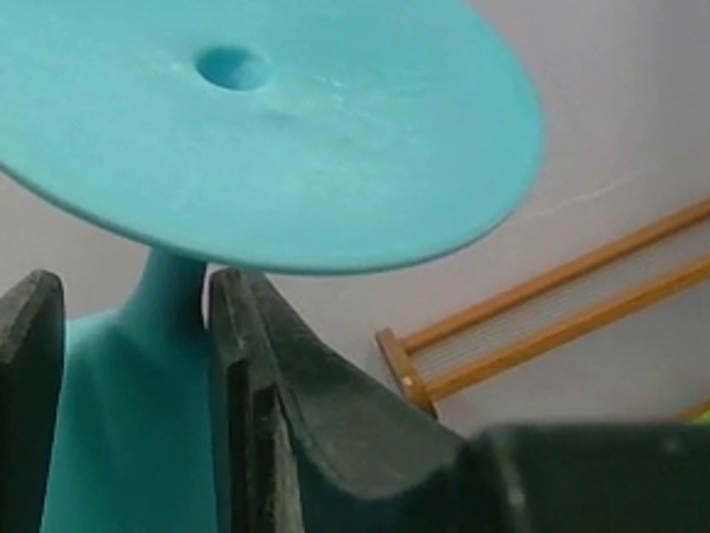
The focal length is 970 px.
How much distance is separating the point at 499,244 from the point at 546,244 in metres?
0.032

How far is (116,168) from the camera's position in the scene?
100 millimetres

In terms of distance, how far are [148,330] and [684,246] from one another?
594 mm

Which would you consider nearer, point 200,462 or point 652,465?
point 652,465

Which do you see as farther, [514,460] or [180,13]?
[180,13]

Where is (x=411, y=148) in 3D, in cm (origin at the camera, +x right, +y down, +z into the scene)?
(0.6, -1.4, 11.4)

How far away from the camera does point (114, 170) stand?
3.92 inches

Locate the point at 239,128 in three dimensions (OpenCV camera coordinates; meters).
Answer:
(-0.013, -0.016, 0.111)

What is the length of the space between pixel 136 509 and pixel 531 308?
1.824 feet

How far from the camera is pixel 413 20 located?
135 millimetres

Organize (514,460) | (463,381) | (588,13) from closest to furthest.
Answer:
(514,460) → (463,381) → (588,13)

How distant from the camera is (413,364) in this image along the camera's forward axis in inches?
26.34

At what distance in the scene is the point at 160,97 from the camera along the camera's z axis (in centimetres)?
11.1

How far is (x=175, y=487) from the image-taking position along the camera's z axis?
13.9 cm

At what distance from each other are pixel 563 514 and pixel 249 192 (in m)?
0.072

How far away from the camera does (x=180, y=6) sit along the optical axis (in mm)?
124

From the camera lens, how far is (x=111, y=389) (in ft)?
0.454

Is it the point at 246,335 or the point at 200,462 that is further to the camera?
the point at 200,462

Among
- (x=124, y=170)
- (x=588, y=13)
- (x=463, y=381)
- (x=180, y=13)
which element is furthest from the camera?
(x=588, y=13)

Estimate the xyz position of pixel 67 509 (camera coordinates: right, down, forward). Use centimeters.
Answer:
(-4.2, 3.5, 13.9)

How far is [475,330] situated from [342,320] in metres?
0.089

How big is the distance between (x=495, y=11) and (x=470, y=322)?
20.9 centimetres

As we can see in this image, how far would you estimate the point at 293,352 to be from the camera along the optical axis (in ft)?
0.349
